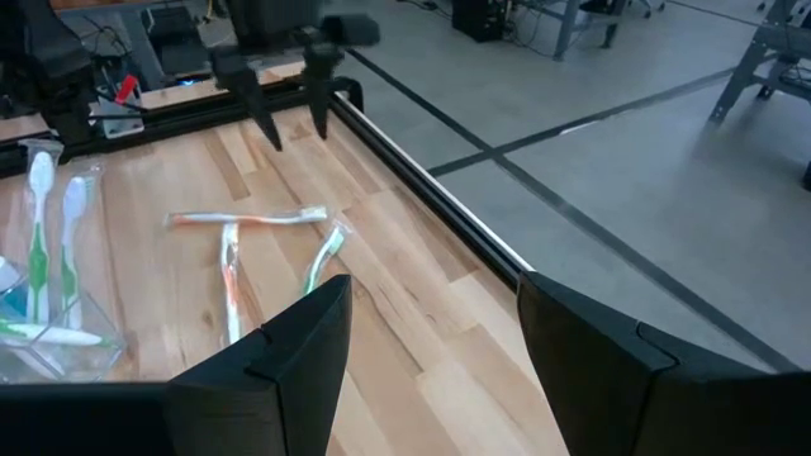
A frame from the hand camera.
Q1. Tell me the sideways distance I'd have to cover to line up with the toothbrush at pixel <41, 175>.
Options: right 0.285 metres | left 0.285 metres
A1. left 0.285 metres

Q2. How far forward until the jaws are level with the toothbrush at pixel <41, 175>?
Options: 0.125 metres | 0.208 metres
A2. 0.208 metres

